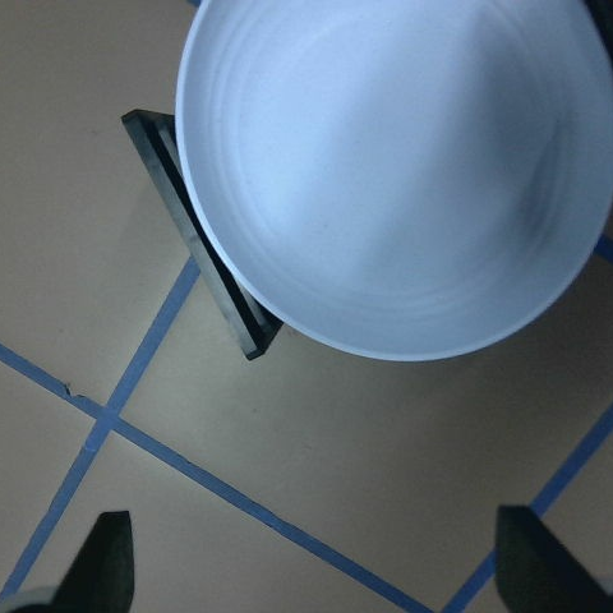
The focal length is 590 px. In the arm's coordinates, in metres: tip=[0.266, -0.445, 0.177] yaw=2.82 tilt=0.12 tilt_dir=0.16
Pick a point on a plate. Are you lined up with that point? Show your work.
Plate: at (401, 165)
Spot straight below the gripper: (322, 353)
Offset right in the image ≈ 0.040 m
Offset up in the image ≈ 0.103 m
Image right, in the arm's axes = (cos(yaw), sin(yaw)) = (cos(2.82), sin(2.82)) = (-0.949, 0.316)
Image up, in the arm's axes = (-sin(yaw), cos(yaw)) = (-0.316, -0.949)
Move = offset right * image right + offset up * image up = 0.040 * (-0.949, 0.316) + 0.103 * (-0.316, -0.949) = (-0.071, -0.085) m
New position = tip + move = (0.266, -0.445) + (-0.071, -0.085) = (0.195, -0.530) m
Length of the move = sqrt((-0.071)^2 + (-0.085)^2) = 0.111 m
Lined up (within 0.02 m)? 0.111 >= 0.02, so no
